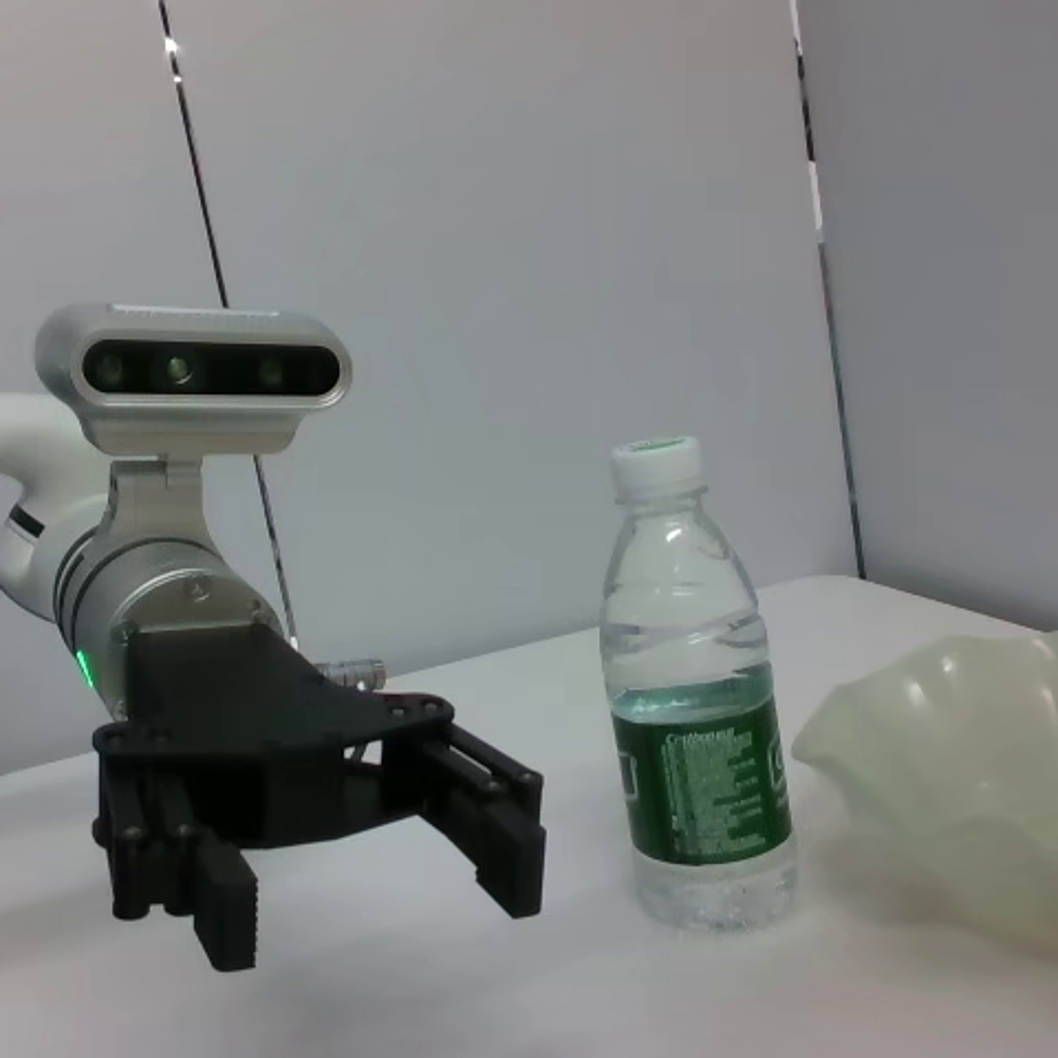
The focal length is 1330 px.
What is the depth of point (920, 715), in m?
0.548
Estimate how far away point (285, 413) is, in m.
0.383
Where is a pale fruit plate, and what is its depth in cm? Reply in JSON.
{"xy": [957, 750], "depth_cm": 54.5}
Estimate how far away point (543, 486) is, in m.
0.894
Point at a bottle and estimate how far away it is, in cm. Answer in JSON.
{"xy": [684, 644], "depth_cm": 47.0}
